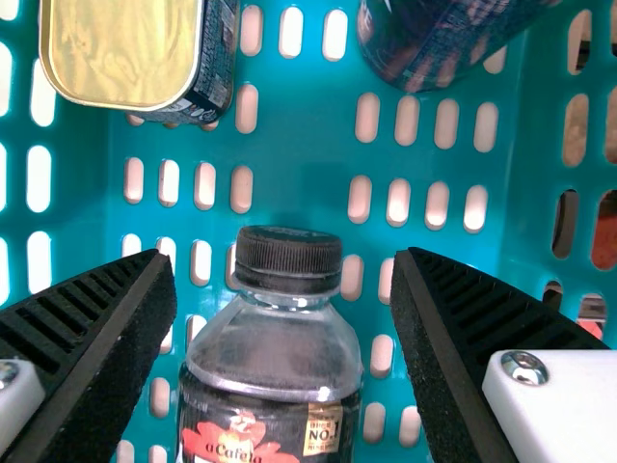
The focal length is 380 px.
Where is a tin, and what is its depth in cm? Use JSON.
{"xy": [120, 48], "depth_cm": 12.6}
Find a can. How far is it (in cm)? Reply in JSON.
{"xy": [439, 39], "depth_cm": 11.2}
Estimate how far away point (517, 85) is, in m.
0.17
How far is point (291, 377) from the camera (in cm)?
11.9
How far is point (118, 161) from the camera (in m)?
0.18
